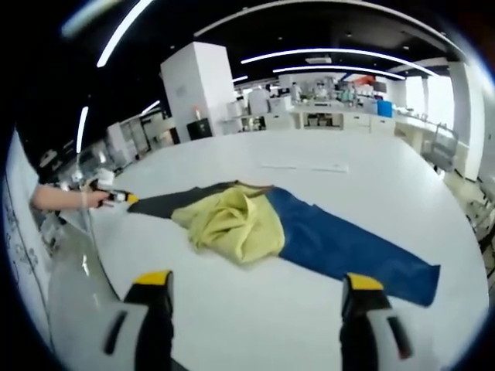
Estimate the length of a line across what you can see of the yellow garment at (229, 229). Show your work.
True size ≈ 18.2 cm
Endpoints: (193, 243), (275, 212)
Apparent size = sqrt((275 - 193)^2 + (243 - 212)^2) = 88 px
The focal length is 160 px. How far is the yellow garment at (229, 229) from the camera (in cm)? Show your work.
Depth = focal length * true size / apparent size = 160 * 18.2 / 88 = 33.1 cm
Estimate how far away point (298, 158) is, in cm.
58.2
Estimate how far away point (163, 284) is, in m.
0.081
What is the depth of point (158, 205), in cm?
49.3
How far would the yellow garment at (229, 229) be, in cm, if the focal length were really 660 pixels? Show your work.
Depth = focal length * true size / apparent size = 660 * 18.2 / 88 = 136.5 cm
